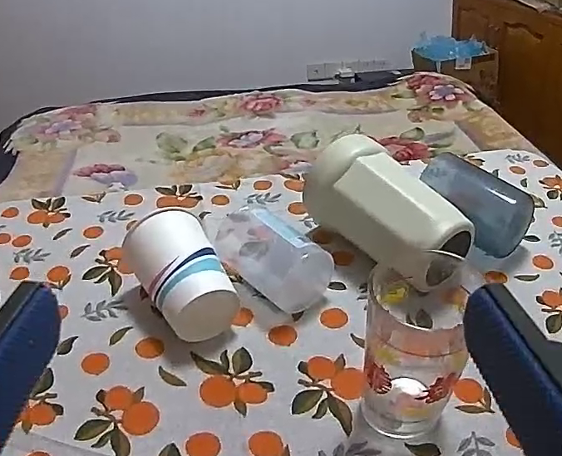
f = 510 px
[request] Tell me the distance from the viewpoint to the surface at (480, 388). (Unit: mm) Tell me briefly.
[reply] 321 millimeters.
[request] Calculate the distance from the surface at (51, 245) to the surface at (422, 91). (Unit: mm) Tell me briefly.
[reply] I'd say 1308 millimeters.
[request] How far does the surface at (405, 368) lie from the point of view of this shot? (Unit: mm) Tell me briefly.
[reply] It's about 249 millimeters away.
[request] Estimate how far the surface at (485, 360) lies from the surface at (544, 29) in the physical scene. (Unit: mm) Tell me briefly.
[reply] Around 1996 millimeters.
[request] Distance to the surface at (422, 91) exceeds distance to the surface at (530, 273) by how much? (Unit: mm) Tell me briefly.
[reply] 1081 millimeters.
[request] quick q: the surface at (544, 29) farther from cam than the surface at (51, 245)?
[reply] Yes
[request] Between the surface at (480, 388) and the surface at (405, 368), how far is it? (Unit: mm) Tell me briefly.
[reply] My estimate is 110 millimeters.
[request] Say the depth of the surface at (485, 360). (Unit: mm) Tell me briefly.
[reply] Close to 107 millimeters.
